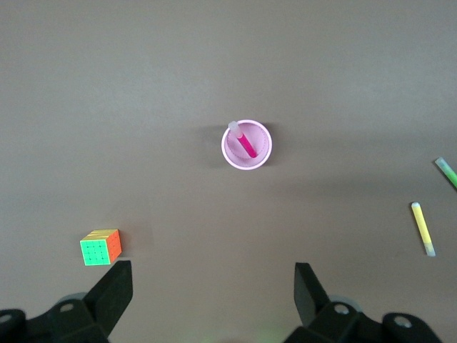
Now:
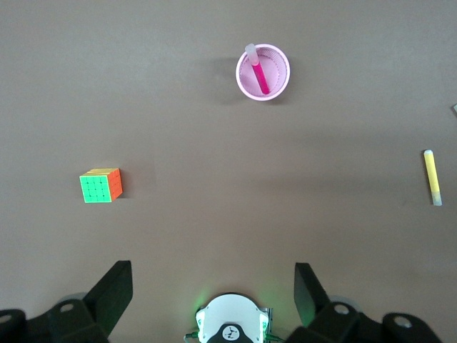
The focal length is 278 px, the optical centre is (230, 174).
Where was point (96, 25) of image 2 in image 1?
[95, 102]
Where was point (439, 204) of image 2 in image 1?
[433, 254]
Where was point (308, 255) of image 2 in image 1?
hidden
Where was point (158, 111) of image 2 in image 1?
[153, 175]
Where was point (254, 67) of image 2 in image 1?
[238, 139]
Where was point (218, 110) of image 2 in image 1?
[209, 173]
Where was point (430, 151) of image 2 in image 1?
[418, 204]
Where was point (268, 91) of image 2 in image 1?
[255, 155]
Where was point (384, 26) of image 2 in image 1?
[360, 91]
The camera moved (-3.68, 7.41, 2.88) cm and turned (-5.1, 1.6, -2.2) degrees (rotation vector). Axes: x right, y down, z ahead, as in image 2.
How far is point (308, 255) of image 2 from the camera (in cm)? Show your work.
In image 1: hidden, so can't triangulate
Depth ≈ 66.5 cm
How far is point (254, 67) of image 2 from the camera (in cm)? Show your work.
In image 1: (238, 139)
Lens distortion: small
Corrected for the turn = (238, 139) rotated by (5.1, -1.6, 2.2) degrees = (232, 114)
Parallax in y = 114 - 67 = 47 px
Pixels from centre = 114 - 174 = -60 px
Depth = (focal length * move down - pixels from centre * move ahead) / parallax = (278 * 7.41 - (-60) * 2.88) / 47 = (2059.98 - (-172.8)) / 47 = 2232.78 / 47 = 47.5 cm
